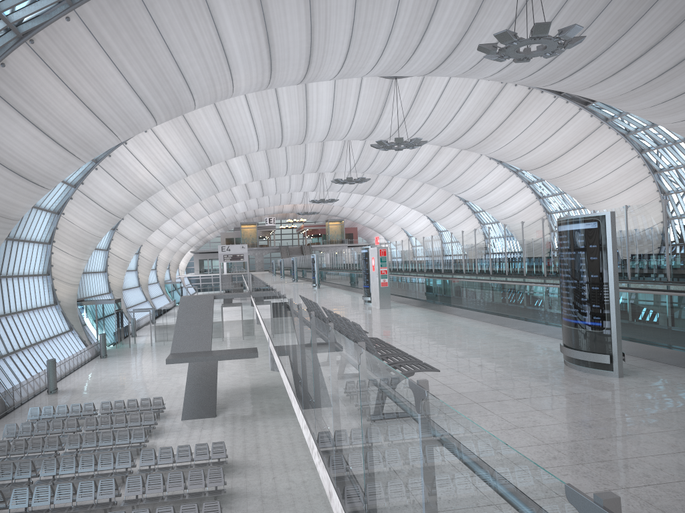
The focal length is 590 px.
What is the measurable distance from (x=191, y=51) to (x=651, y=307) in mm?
22837

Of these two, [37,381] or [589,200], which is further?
[589,200]

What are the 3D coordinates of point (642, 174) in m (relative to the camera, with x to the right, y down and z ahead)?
(24.73, -6.76, 48.91)

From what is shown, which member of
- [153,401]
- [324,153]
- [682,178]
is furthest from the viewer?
[324,153]

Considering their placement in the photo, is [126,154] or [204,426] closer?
[204,426]

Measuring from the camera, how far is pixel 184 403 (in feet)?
86.4

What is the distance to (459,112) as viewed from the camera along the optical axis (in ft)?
152

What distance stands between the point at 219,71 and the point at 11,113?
8.95m

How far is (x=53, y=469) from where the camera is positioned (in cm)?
1838

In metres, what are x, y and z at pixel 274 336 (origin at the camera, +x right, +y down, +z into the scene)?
(-1.16, 1.37, 10.14)

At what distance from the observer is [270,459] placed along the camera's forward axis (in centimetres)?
1959

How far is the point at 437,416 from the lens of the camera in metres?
1.73

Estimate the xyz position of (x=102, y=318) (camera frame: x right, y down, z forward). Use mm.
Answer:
(-19935, 5144, 49313)

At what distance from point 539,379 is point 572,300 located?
112 cm

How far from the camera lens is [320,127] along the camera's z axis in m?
46.8

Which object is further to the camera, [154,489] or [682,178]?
[682,178]

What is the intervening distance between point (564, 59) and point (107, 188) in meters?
31.2

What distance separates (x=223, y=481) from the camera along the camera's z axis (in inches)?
641

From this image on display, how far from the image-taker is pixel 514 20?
92.8 ft

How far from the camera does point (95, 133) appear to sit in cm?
2745

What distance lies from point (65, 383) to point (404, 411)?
37.5 m

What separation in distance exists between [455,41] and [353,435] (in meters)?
29.5

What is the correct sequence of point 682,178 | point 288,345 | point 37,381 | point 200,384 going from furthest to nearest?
point 682,178 > point 37,381 > point 200,384 > point 288,345
